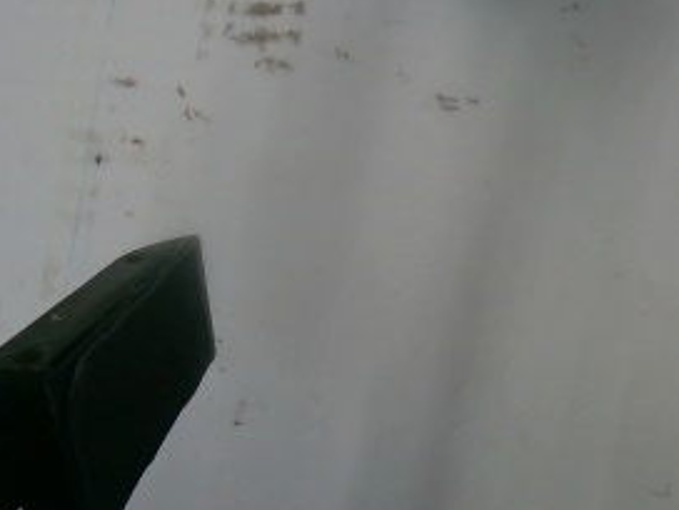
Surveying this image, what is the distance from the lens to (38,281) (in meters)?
0.226

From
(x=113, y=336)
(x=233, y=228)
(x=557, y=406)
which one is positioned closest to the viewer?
(x=113, y=336)

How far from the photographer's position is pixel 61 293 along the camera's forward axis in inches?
8.85

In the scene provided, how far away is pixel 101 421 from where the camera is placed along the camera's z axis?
7.2 centimetres

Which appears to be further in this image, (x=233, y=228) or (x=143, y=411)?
(x=233, y=228)

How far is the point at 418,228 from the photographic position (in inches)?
7.98

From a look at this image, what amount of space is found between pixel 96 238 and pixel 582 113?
19.3 centimetres

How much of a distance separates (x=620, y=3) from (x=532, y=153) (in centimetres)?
6.6

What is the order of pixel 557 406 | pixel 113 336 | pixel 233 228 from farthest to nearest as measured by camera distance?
pixel 233 228
pixel 557 406
pixel 113 336

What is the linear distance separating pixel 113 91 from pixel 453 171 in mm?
136

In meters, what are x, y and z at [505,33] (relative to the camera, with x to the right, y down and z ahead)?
(0.063, -0.084, 0.198)

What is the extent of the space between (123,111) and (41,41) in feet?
0.146

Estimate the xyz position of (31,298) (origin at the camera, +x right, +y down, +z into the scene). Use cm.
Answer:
(-11.9, 1.7, 22.7)

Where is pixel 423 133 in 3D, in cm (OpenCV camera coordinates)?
(3.2, -4.6, 20.3)

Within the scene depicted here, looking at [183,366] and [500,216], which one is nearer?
[183,366]

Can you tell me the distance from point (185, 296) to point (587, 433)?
16.5 centimetres

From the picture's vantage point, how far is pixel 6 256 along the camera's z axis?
0.229 m

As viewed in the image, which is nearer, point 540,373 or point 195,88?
point 540,373

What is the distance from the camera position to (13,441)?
0.066 meters

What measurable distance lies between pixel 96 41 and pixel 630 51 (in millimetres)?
207

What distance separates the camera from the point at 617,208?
19.1 centimetres

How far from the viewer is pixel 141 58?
8.68 inches

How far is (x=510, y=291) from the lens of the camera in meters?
0.197
